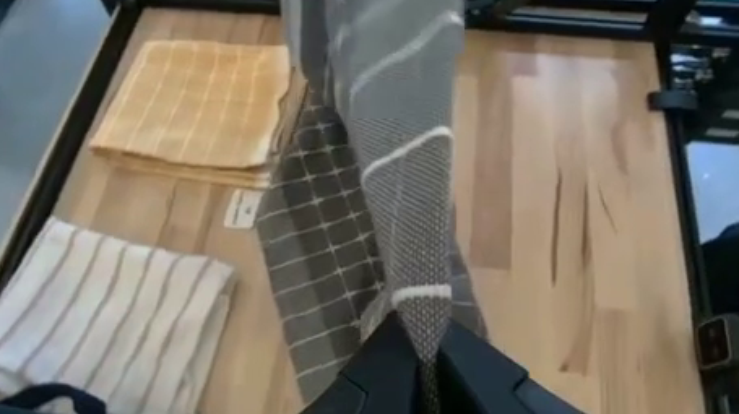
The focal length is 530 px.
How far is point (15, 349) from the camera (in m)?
0.52
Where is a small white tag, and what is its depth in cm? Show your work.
Location: (241, 215)
Edges: (237, 228), (247, 190)
Apparent span = sqrt((247 - 237)^2 + (228 - 190)^2) = 39 px
Actual span ≈ 4.8 cm
Distance = focal length * actual span / apparent span = 530 * 4.8 / 39 = 65.2 cm
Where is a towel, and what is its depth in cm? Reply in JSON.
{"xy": [104, 323], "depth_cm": 54.8}
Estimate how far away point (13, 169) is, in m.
1.60
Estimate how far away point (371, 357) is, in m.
0.08
